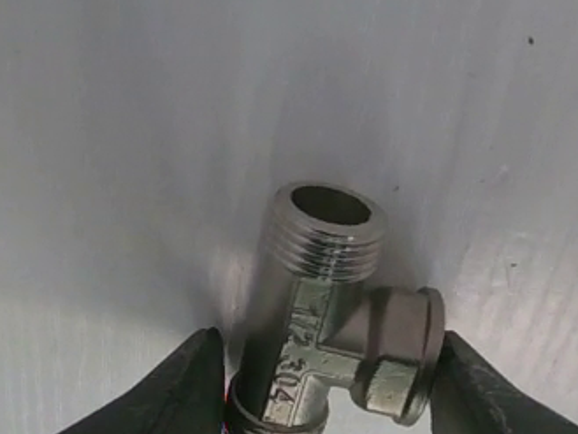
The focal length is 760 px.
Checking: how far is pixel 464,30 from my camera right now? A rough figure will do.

roughly 5 inches

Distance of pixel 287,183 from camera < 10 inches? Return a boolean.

true

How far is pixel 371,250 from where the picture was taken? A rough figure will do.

roughly 5 inches

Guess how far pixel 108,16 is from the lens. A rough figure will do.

roughly 5 inches

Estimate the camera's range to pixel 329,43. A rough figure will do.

roughly 5 inches

